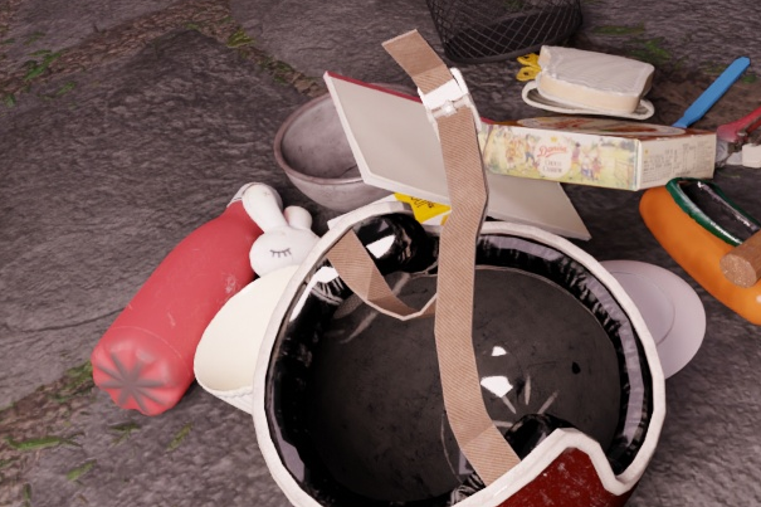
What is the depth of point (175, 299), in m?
0.892
